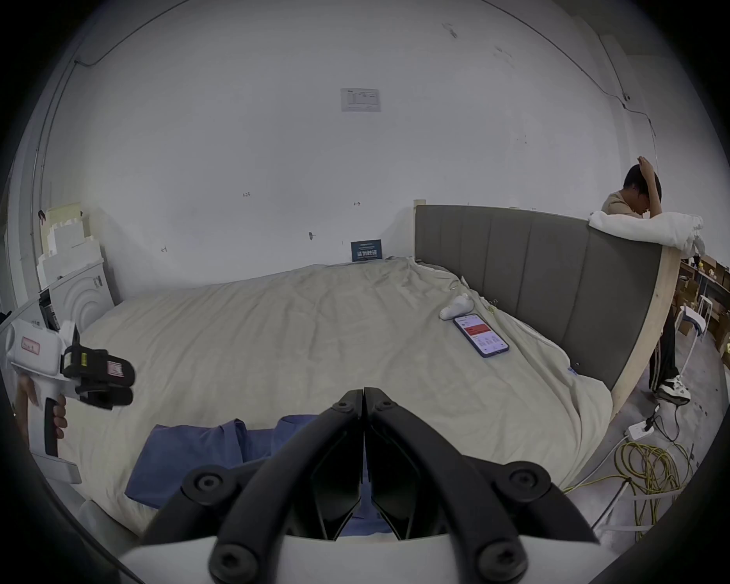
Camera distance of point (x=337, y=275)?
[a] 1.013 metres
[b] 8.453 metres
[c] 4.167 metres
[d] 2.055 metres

[a]

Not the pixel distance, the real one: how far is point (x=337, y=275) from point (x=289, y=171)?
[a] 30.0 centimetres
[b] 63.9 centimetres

[b]

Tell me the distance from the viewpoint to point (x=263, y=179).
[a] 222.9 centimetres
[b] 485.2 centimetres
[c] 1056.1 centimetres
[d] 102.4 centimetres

[d]

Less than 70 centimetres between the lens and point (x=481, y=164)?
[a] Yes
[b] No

[b]

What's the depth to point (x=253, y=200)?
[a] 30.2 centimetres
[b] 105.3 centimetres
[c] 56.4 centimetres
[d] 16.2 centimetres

[b]

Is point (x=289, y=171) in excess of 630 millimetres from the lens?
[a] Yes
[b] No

[a]

